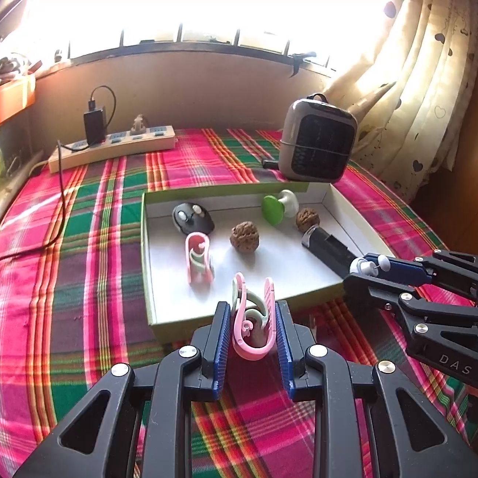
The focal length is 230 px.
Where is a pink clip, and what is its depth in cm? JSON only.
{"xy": [196, 241], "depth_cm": 20.3}
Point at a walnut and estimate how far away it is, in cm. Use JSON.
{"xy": [243, 234], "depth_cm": 20.5}
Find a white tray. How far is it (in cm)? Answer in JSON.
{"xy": [178, 306], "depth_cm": 17.1}
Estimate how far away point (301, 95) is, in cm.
51.5
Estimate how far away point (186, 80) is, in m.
0.407
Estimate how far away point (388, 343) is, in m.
0.178
